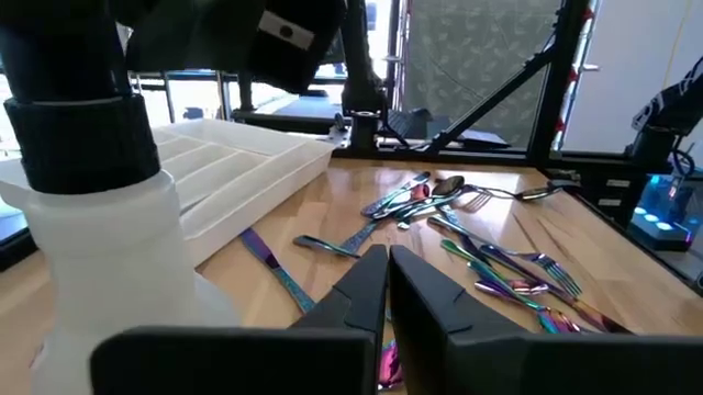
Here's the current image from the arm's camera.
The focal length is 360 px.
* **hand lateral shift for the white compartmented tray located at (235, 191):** Left 16.2 centimetres.
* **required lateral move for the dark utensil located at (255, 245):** Left.
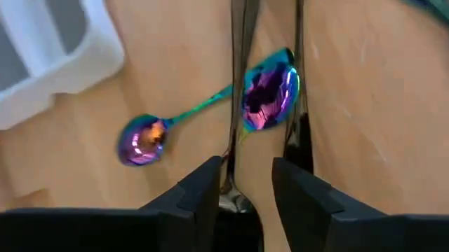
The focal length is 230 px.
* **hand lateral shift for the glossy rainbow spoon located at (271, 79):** Right 1.7 centimetres.
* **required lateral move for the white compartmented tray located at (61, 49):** Left.
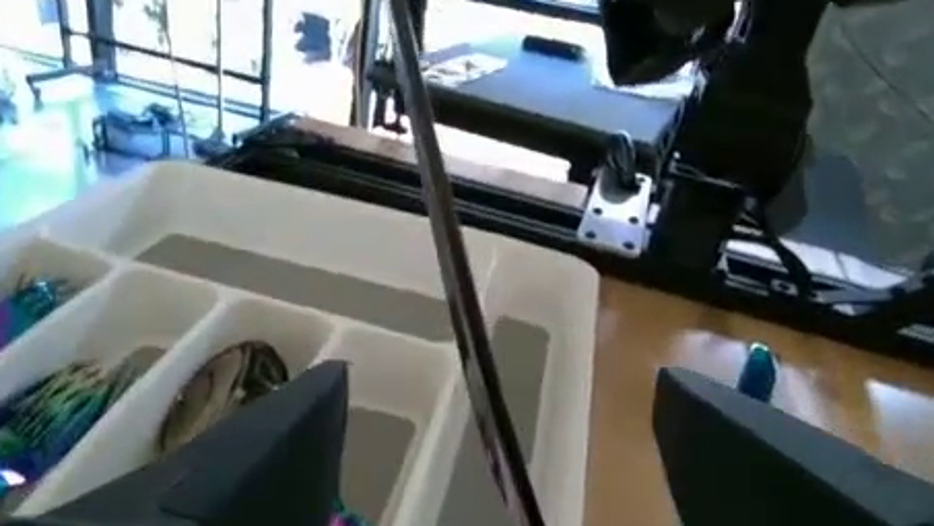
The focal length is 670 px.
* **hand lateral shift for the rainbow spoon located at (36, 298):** Left 21.1 centimetres.
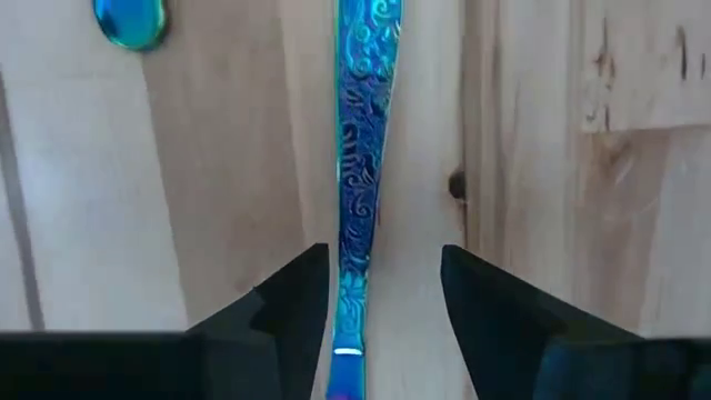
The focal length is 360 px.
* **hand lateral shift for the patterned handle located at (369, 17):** Left 0.6 centimetres.
